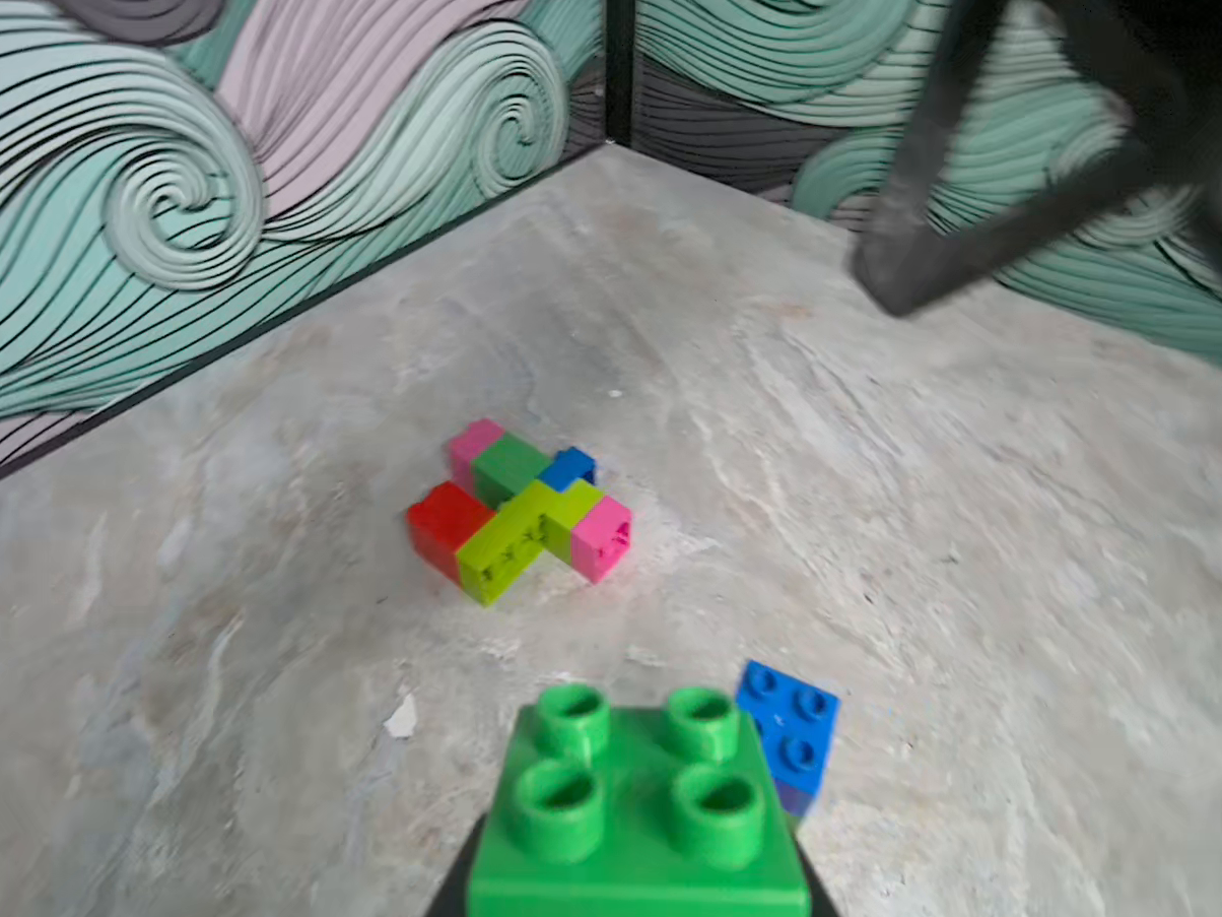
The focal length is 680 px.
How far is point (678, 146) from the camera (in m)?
0.793
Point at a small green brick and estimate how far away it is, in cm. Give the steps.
Pixel: (503, 546)
Opposite edges: (464, 589), (538, 512)
Size in pixels = sqrt((538 - 464)^2 + (589 - 512)^2) = 107 px
Physical size ≈ 5.4 cm
Distance = focal length * physical size / size in pixels = 680 * 5.4 / 107 = 34.3 cm
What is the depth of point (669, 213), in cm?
66.5
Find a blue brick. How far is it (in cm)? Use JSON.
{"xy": [794, 711], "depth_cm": 23.5}
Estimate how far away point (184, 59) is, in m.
0.453
